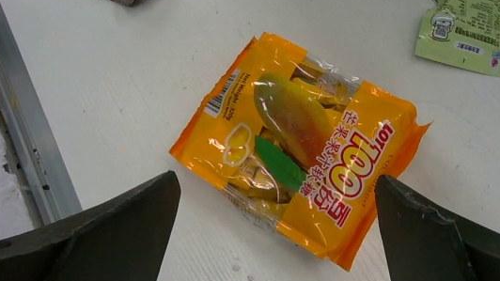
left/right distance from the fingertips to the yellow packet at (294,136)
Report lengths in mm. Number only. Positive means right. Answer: +8
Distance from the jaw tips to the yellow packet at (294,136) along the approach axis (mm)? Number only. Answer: 94
